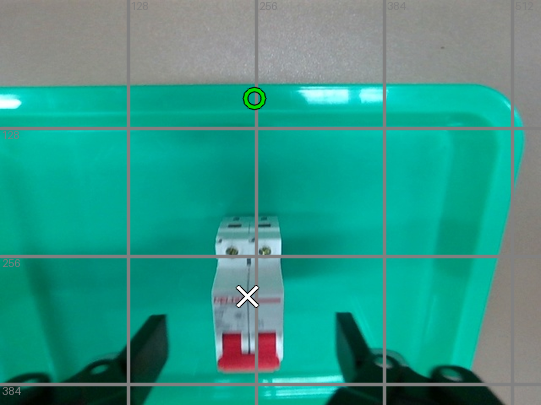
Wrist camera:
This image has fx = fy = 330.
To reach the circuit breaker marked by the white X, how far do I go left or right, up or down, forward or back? Shift 2 millimeters left, 14 millimeters up and 2 millimeters back.
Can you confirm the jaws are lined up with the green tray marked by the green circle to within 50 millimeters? no
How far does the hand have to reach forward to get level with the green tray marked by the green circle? Roughly 16 millimeters ahead of the tips.
